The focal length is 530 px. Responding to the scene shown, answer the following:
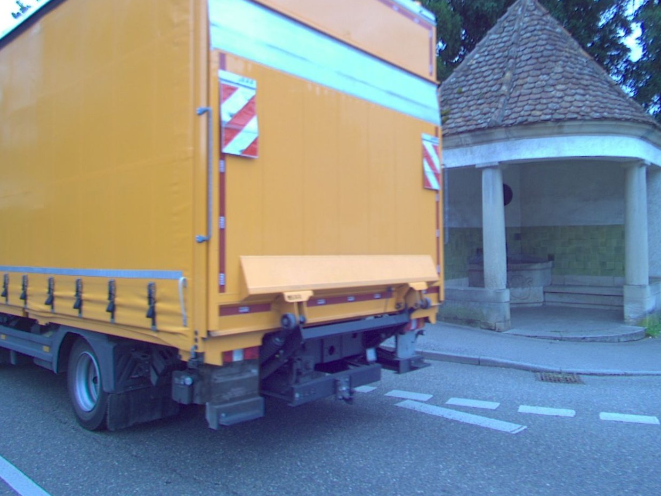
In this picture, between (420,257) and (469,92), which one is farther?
(469,92)

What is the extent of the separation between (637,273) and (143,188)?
26.7 ft

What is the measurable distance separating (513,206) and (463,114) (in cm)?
99

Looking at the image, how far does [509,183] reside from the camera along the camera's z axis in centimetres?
421

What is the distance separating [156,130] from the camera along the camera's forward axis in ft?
11.0

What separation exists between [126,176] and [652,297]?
843 centimetres

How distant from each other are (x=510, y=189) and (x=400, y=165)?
168 cm

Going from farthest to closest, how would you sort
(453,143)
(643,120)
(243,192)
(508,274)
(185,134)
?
1. (643,120)
2. (508,274)
3. (453,143)
4. (185,134)
5. (243,192)

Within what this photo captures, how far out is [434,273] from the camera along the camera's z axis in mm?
3219

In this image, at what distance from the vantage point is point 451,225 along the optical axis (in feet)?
11.6

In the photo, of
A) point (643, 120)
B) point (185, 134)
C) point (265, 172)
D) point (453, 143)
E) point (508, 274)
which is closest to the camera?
point (265, 172)

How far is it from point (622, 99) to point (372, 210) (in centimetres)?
718

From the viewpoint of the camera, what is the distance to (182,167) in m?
3.19

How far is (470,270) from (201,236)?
1.78 meters

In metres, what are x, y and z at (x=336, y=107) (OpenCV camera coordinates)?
(0.03, -0.69, 2.66)

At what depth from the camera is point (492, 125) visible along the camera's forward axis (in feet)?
13.3

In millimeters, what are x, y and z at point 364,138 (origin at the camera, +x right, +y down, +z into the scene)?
(185, -584, 2887)

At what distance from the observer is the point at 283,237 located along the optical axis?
2425 mm

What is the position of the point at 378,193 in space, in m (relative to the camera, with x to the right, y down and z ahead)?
(0.27, -0.30, 2.95)

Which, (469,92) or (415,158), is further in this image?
(469,92)

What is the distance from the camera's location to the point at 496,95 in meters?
4.11

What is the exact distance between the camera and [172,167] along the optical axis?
3.26m

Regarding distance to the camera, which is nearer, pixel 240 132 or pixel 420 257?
pixel 240 132
